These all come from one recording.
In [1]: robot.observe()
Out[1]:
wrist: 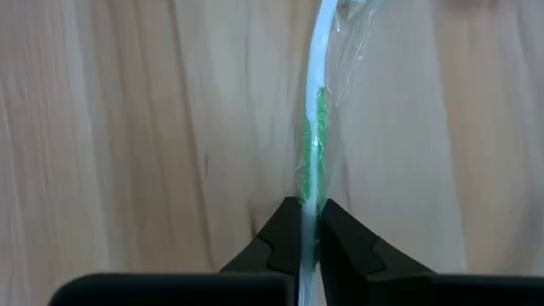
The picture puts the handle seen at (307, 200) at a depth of 4 inches.
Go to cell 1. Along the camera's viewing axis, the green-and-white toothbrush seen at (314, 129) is 4 inches out.
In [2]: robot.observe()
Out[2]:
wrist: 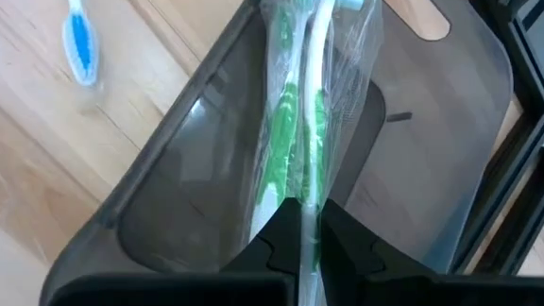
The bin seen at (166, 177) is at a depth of 7 inches.
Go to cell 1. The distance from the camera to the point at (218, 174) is 4 inches.
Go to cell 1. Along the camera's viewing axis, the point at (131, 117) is 4 inches out.
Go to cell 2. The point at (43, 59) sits 6 inches from the camera.
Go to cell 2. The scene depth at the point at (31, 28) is 6 inches.
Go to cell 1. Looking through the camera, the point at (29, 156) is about 4 inches away.
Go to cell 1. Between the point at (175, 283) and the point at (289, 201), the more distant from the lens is the point at (289, 201).
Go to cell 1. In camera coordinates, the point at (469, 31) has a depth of 5 inches.
